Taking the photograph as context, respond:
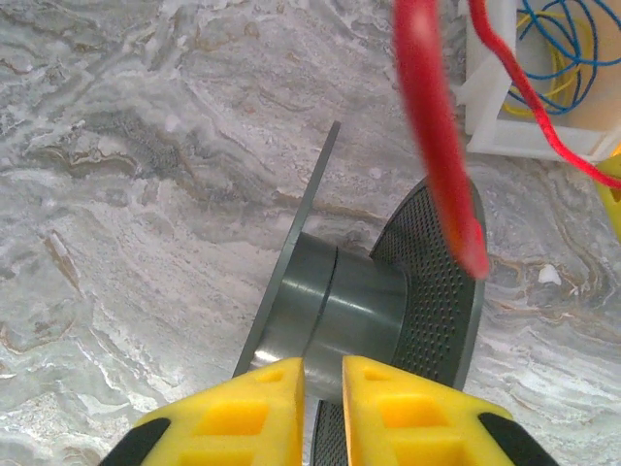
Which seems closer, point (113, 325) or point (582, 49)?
point (113, 325)

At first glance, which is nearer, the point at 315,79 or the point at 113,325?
the point at 113,325

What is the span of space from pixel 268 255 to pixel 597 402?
1.018ft

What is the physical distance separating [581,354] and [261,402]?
0.364m

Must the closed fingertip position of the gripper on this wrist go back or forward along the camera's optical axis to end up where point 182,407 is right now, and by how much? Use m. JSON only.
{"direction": "back", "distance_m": 0.026}

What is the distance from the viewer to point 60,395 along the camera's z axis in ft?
0.933

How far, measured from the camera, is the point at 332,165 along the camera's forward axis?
0.328 meters

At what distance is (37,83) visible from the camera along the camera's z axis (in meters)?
0.311

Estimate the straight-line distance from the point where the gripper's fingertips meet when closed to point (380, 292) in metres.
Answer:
0.098

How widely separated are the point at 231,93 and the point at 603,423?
42.8cm

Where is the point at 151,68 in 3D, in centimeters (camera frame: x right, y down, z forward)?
(-14.0, -14.1, 32.3)

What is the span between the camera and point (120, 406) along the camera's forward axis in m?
0.288

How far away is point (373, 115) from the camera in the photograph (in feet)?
1.108

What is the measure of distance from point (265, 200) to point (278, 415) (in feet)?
0.863

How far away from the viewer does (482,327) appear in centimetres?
32.4

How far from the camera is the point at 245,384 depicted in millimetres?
75

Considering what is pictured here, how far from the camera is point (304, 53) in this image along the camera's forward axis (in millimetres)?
338

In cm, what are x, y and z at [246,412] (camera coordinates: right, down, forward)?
(-1.3, 3.4, 7.2)

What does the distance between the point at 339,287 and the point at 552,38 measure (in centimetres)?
31.7

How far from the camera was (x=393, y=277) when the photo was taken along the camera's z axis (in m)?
0.195

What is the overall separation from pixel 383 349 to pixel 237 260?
16.5cm

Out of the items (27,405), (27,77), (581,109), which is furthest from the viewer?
(581,109)

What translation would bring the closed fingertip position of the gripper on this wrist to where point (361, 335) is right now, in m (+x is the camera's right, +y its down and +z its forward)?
(0.020, 0.013, 0.086)

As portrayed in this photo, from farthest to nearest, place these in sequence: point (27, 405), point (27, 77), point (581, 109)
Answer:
point (581, 109) → point (27, 77) → point (27, 405)

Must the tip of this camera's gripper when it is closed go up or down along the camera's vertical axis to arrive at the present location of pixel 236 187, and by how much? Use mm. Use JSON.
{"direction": "up", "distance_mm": 73}

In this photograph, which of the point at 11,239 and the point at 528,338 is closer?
the point at 11,239

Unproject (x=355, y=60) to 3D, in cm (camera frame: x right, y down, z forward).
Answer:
(3.6, -15.6, 34.3)
